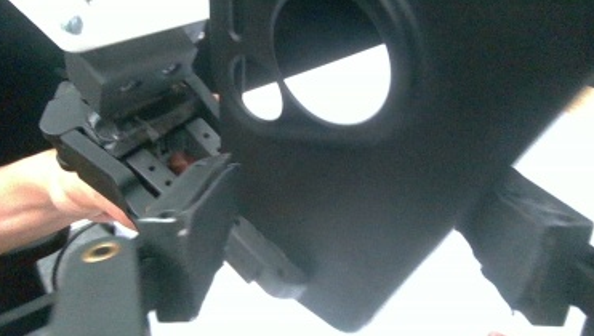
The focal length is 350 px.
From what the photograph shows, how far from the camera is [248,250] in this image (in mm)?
144

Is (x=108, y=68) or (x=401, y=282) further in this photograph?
(x=108, y=68)

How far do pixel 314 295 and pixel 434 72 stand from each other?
101 mm

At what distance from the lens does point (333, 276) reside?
0.445 ft

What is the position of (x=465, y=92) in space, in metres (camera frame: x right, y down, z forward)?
(0.042, -0.019, 0.085)

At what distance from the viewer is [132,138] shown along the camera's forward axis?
164mm

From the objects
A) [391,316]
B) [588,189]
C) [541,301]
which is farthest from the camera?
[588,189]

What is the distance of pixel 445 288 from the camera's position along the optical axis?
0.266m

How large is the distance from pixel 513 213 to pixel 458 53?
1.55 inches

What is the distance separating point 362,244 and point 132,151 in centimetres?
11.5

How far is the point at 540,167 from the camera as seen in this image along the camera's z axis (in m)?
0.332

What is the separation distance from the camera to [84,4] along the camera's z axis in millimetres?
129

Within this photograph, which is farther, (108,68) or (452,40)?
(108,68)

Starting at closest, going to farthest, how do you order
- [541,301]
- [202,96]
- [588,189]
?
[541,301] → [202,96] → [588,189]

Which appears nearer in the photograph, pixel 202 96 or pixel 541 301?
pixel 541 301

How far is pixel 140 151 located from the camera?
168mm

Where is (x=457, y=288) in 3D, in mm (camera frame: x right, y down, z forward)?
(123, 93, 264)

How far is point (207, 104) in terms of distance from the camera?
0.602 feet

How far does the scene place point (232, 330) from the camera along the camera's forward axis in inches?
10.68

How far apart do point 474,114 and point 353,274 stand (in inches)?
2.87

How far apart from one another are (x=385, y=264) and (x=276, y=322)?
0.178 metres

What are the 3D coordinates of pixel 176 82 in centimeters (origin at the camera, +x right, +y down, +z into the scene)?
(-6.2, -4.5, 18.2)

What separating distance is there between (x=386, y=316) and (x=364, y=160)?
194mm
